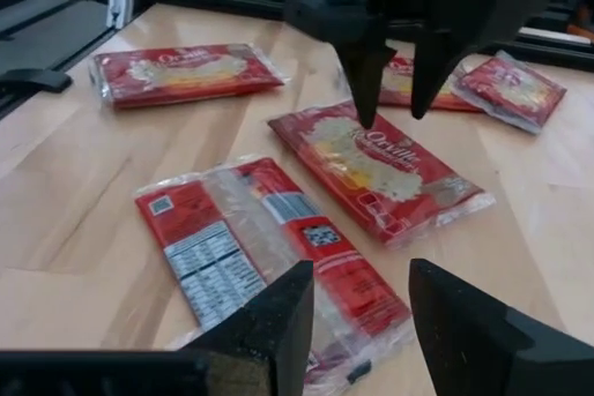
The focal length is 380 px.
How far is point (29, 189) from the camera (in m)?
0.25
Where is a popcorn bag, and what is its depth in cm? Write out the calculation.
Position in the image: (149, 76)
Opposite edges: (93, 82), (273, 66)
Size in pixels = √((273 - 93)² + (82 - 66)²) = 181 px
Real size ≈ 17.3 cm
Depth = focal length × real size / size in pixels = 380 × 17.3 / 181 = 36.3 cm
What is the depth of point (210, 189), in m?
0.25
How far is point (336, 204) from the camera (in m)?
0.28
